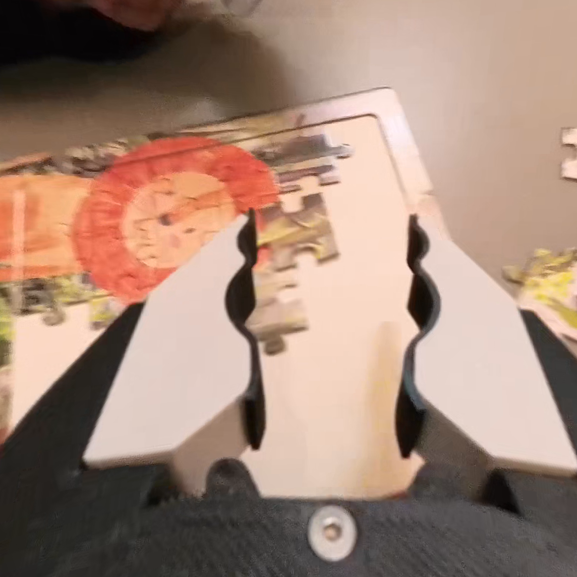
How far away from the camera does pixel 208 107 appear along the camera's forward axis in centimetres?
21.9

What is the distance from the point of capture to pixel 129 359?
0.083m

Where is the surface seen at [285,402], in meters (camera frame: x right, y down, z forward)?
(0.000, 0.046, 0.173)

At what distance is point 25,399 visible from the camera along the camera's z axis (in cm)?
18.7

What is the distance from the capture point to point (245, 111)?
0.215 metres

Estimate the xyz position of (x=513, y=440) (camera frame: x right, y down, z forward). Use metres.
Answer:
(0.036, 0.024, 0.063)

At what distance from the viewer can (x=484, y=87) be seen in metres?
0.203

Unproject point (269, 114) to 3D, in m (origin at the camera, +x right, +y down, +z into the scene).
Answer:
(-0.009, -0.095, 0.213)

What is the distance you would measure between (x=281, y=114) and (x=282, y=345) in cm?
12.3

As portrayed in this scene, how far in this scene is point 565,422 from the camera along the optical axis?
0.211 ft

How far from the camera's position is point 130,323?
91mm

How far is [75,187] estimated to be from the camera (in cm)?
21.3

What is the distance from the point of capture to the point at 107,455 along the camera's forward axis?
0.224ft
